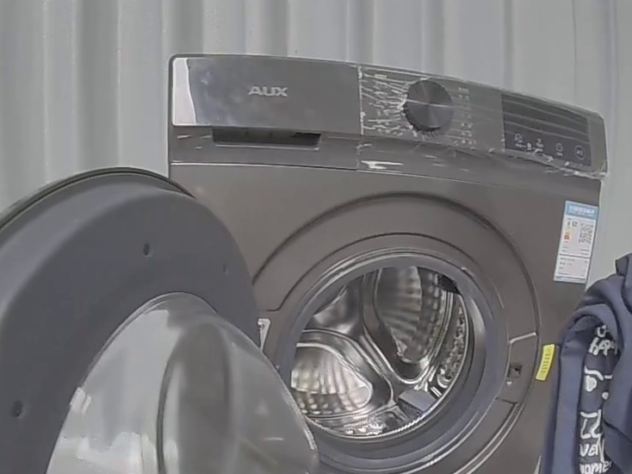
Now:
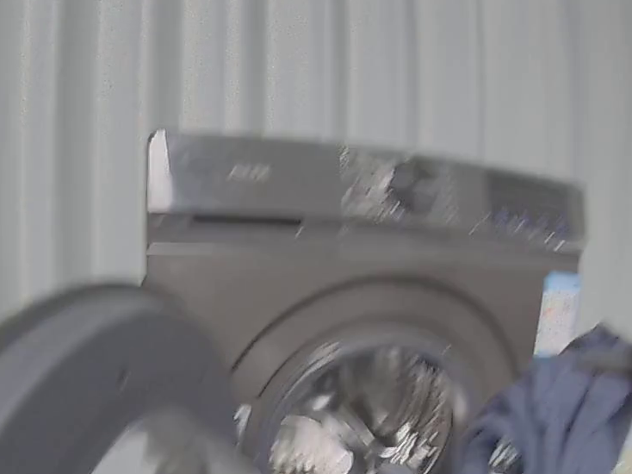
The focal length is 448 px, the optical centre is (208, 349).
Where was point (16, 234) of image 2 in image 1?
[45, 169]
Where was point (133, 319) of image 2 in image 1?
[158, 197]
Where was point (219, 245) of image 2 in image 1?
[241, 160]
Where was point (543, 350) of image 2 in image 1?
[564, 275]
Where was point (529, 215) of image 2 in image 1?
[545, 142]
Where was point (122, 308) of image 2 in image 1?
[147, 190]
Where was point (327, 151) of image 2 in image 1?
[345, 70]
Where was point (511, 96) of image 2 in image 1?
[540, 34]
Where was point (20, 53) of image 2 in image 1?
out of view
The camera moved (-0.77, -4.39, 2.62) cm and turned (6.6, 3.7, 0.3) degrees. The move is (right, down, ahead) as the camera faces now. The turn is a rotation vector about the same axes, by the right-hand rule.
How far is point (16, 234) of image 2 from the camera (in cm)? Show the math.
Match in image 1: (45, 169)
Lens distortion: too large to triangulate
Depth: about 94.2 cm
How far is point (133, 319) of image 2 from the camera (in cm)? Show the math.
Match in image 1: (158, 197)
Lens distortion: small
Corrected for the turn = (158, 197) rotated by (-6.6, -3.7, -0.3) degrees = (130, 252)
Shift in y = 252 - 319 = -67 px
Pixels from centre = 252 - 349 = -97 px
Depth = (focal length * move down - pixels from centre * move ahead) / shift = (448 * (-4.39) - (-97) * 2.62) / (-67) = (-1966.72 - (-254.14)) / (-67) = -1712.58 / (-67) = 25.6 cm
